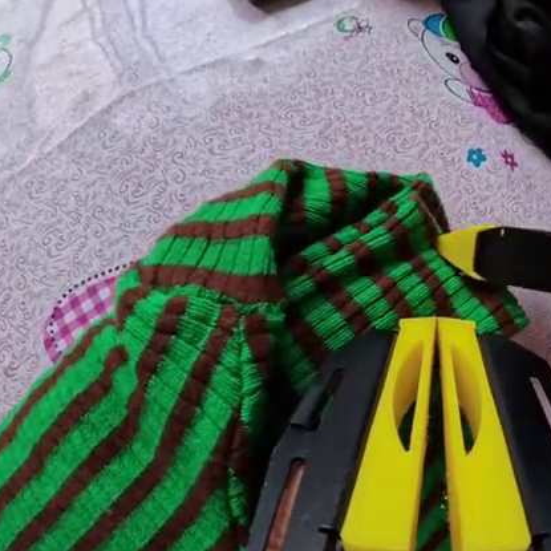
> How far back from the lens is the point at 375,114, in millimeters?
Close to 226 millimeters.
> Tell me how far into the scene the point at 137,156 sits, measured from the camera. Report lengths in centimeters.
I'd say 21.1 centimeters.
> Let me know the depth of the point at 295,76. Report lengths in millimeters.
Looks like 231 millimeters.
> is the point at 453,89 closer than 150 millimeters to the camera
No.
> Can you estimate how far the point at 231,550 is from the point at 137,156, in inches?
7.8 inches
